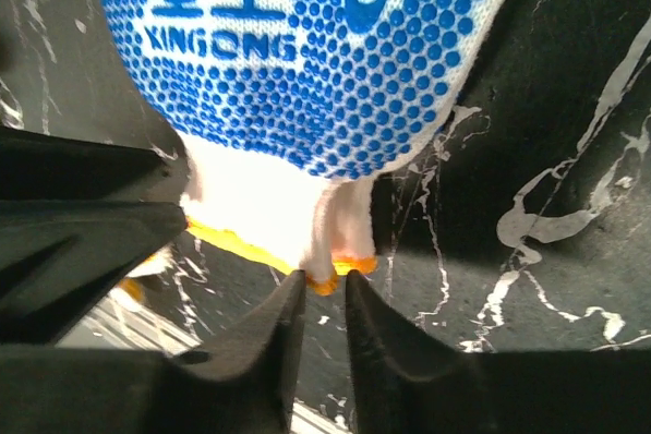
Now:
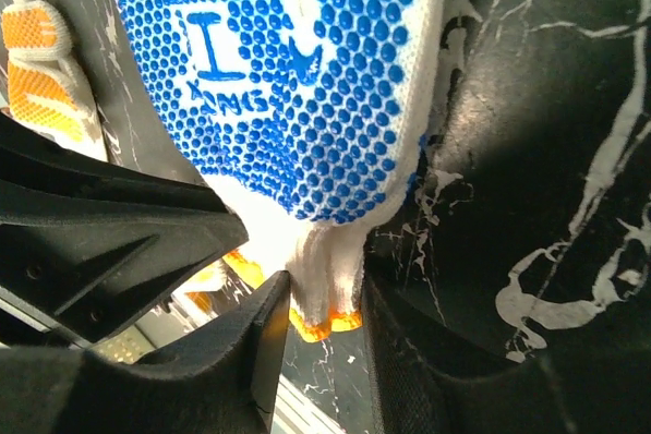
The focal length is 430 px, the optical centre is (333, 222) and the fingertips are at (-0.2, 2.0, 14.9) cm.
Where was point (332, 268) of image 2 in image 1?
[337, 222]
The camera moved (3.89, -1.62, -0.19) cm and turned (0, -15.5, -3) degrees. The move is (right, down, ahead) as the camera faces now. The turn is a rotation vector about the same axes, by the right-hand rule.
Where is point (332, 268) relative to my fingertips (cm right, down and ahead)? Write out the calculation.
In image 1: (337, 222)
Lens distortion: small
Corrected for the turn = (337, 222) rotated by (0, 15.5, 3) degrees = (457, 225)
Shift in x = 457 − 332 = 125 px
Pixels from centre = 457 − 333 = 124 px
Depth = (focal length × move right − pixels from centre × move ahead) ÷ shift = (430 × 3.89 − 124 × (-0.19)) ÷ 125 = (1672.7 − (-23.56)) ÷ 125 = 1696.26 ÷ 125 = 13.6 cm
Right of the camera = (x − centre x) × depth ÷ focal length = (332 − 333) × 13.6 ÷ 430 = 0.0 cm
Down from the camera = (y − centre y) × depth ÷ focal length = (268 − 222) × 13.6 ÷ 430 = 1.5 cm
From the fingertips = (right, down, depth) − fingertips = (0.0, 1.5, 13.6) − (-0.2, 2.0, 14.9) = (0.2, -0.5, -1.3) cm
Between the fingers? maybe
